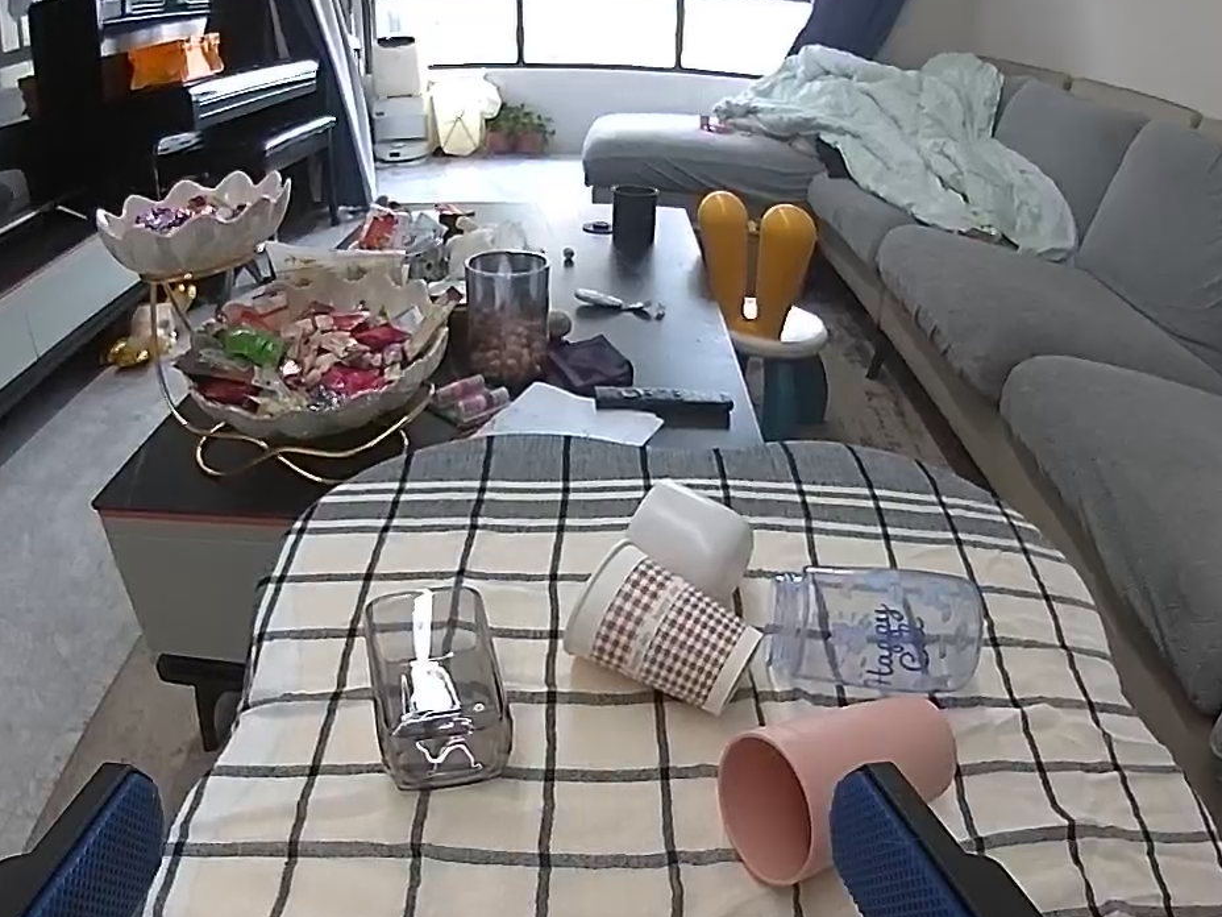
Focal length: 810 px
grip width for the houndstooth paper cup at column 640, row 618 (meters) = 0.06
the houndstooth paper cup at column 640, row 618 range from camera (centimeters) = 41
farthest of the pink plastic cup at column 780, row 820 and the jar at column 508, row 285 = jar
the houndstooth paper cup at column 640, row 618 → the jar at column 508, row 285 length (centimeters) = 57
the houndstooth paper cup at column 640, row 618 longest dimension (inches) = 4
